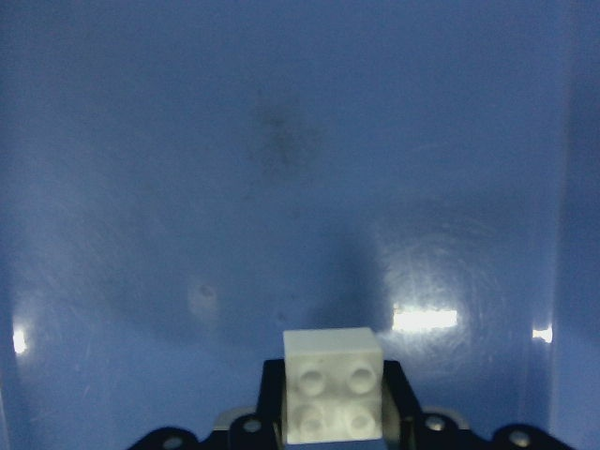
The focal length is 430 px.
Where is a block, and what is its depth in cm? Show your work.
Pixel: (334, 366)
Edges: (286, 386), (381, 385)
Span in the image = √((381 - 286)² + (386 - 385)²) = 95 px
Real span ≈ 3.1 cm
Depth = focal length × real span / span in the image = 430 × 3.1 / 95 = 14.0 cm
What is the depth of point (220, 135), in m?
0.15
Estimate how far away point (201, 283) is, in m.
0.16
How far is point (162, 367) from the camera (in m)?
0.16
